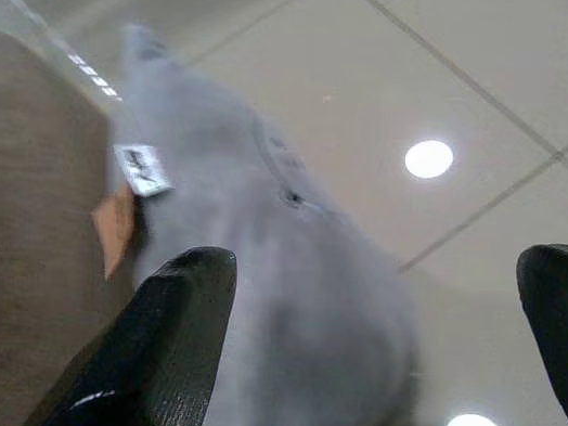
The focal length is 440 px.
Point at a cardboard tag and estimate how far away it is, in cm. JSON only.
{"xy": [131, 156], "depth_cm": 21.6}
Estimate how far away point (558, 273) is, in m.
0.09
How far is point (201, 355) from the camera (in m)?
0.08
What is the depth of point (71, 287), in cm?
21.7
